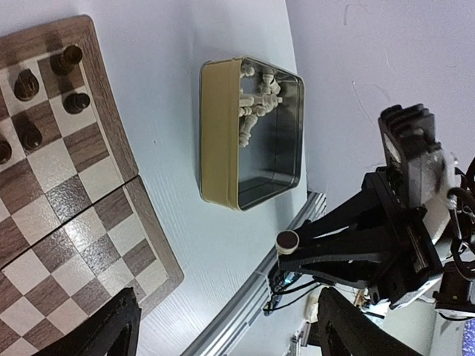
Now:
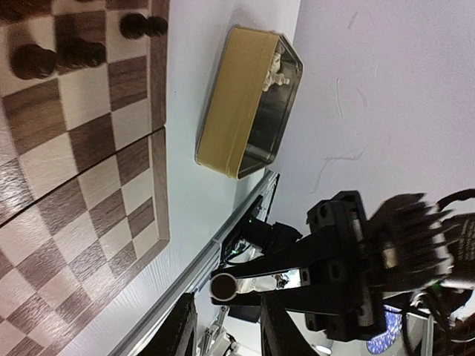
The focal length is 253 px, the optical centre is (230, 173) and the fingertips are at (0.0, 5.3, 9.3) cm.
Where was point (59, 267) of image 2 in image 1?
[62, 299]
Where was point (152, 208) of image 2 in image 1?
[150, 249]
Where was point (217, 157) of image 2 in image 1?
[218, 193]
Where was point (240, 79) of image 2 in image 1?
[218, 113]
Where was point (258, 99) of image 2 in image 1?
[245, 128]
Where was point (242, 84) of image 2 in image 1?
[221, 117]
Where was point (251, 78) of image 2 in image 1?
[228, 110]
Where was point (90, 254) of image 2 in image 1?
[92, 289]
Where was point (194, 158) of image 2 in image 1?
[200, 197]
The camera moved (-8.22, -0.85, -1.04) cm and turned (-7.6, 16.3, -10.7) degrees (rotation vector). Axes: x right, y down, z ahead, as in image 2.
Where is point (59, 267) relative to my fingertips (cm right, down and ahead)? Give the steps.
Same point in image 1: (62, 299)
Lens distortion: too large to triangulate
Estimated depth ≈ 13.4 cm
Right of the camera ≈ -11.4 cm
Down from the camera ≈ 6.3 cm
From the fingertips = (right, down, depth) − fingertips = (-11.4, 6.3, 13.4) − (0.0, 5.3, 9.3) = (-11.4, 1.0, 4.1) cm
If I closed now, would that point be between the fingertips? no
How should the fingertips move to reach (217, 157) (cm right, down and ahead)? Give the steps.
Same point in image 1: (218, 193)
Lens distortion: small
Corrected for the turn = (218, 193) rotated by (7.6, -16.3, 10.7) degrees = (143, 150)
Shift in x = 143 − 217 = -74 px
Pixels from centre = 143 − 230 = -87 px
Depth = (focal length × move right − pixels from centre × move ahead) / shift = (253 × (-8.22) − (-87) × (-1.04)) / (-74) = (-2079.66 − 90.48) / (-74) = -2170.14 / (-74) = 29.3 cm
Right of the camera = (x − centre x) × depth / focal length = (217 − 230) × 29.3 / 253 = -1.5 cm
Down from the camera = (y − centre y) × depth / focal length = (157 − 173) × 29.3 / 253 = -1.9 cm
From the fingertips = (right, down, depth) − fingertips = (-1.5, -1.9, 29.3) − (0.0, 5.3, 9.3) = (-1.5, -7.2, 20.0) cm
If I closed now, would that point be between the fingertips? no
